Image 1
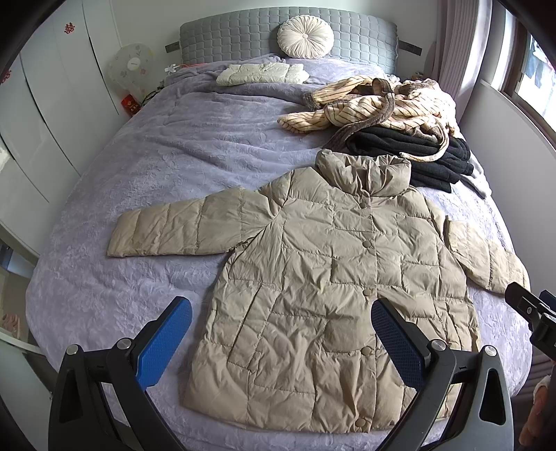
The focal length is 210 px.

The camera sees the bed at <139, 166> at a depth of 63.2 cm.
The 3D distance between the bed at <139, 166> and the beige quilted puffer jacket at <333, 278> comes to 74.6 cm.
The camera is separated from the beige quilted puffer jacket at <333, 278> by 35.5 cm.
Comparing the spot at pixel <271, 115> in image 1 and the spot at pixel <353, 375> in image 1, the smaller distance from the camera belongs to the spot at pixel <353, 375> in image 1.
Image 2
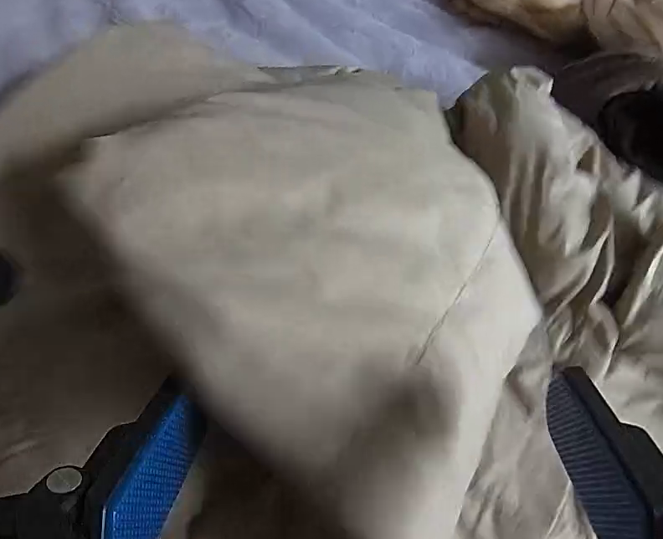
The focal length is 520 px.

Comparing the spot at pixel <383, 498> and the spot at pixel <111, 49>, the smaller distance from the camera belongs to the spot at pixel <383, 498>.
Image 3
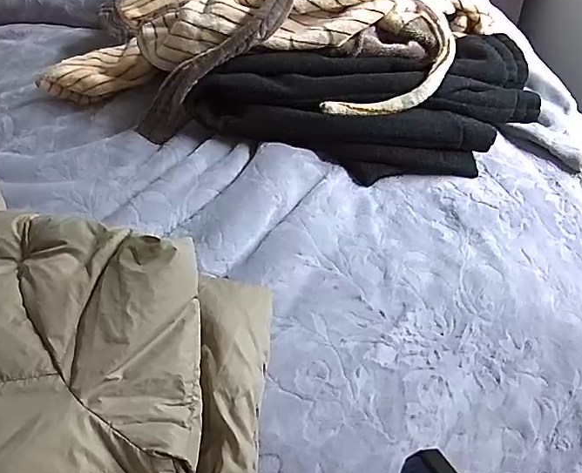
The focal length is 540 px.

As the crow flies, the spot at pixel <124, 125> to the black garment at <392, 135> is 32.0 cm.
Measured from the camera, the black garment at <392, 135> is 56.0 cm away.
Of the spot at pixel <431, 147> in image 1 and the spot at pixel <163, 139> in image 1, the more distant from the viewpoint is the spot at pixel <163, 139> in image 1.
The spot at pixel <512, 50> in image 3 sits 64.3 cm from the camera.
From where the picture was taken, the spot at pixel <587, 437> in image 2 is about 8.5 cm away.
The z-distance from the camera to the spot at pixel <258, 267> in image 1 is 38.5 cm.
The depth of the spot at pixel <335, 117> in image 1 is 55.4 cm.
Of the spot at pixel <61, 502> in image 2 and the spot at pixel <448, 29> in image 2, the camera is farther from the spot at pixel <448, 29> in image 2.
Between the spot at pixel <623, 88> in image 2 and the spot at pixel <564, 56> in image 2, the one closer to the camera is the spot at pixel <623, 88> in image 2.
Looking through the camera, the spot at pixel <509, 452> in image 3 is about 38.3 cm away.
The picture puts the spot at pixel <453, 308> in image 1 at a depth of 30.1 cm.
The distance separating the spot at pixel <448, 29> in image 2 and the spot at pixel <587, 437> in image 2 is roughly 33.0 cm.
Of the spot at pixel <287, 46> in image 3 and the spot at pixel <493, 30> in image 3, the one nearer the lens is the spot at pixel <287, 46> in image 3.
